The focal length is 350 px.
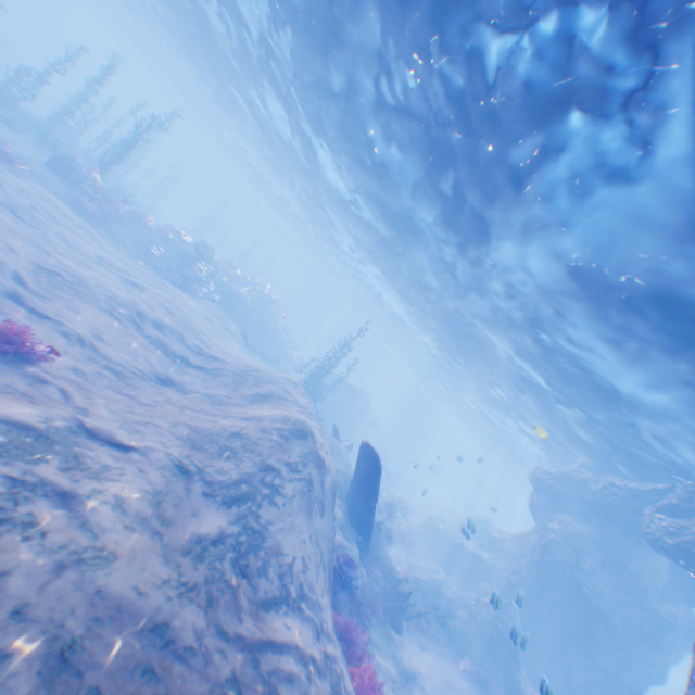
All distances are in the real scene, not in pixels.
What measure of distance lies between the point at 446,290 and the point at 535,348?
240 inches

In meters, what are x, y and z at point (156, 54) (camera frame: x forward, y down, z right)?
(38.50, -32.42, -21.11)

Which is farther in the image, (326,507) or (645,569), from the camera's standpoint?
(645,569)

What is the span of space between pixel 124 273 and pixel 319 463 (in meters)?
13.7

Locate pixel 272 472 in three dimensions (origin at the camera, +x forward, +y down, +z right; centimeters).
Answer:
(780, 282, -169)

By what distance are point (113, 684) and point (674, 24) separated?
11.1 m

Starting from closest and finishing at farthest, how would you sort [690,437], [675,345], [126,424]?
[126,424] < [675,345] < [690,437]

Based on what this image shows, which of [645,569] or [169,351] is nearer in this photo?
[169,351]

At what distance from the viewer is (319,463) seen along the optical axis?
9.14 metres

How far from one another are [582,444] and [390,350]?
139 ft

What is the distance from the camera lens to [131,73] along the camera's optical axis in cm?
7212

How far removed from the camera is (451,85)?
968 cm

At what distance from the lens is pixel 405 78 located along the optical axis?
10.9 m

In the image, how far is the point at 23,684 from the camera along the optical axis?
274 cm

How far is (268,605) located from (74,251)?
15425 millimetres

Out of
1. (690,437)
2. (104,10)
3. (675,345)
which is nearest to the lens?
(675,345)

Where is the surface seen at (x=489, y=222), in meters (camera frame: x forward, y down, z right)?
(12.77, -4.61, 5.21)

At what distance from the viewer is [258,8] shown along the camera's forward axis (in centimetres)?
1473

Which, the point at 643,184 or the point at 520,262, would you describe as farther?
the point at 520,262

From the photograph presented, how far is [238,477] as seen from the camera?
7.24 metres

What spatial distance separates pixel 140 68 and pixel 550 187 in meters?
74.4

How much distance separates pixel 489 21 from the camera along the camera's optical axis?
762cm

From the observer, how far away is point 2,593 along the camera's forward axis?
126 inches
